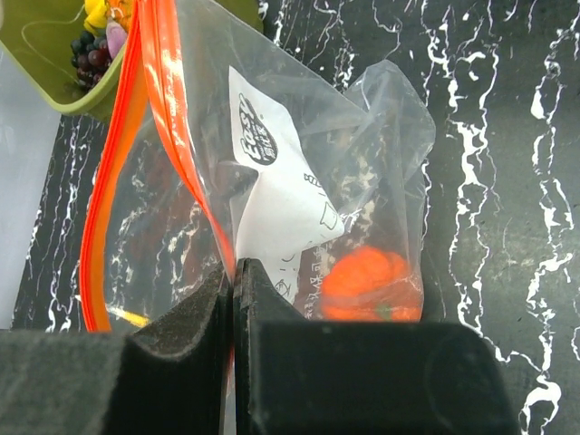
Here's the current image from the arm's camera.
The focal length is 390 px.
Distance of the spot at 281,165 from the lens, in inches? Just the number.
6.2
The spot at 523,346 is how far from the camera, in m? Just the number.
0.326
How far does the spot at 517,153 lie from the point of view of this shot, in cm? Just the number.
36.1
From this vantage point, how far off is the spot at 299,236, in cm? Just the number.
16.5
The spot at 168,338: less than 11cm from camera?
Yes.
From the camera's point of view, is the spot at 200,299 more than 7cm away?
Yes.
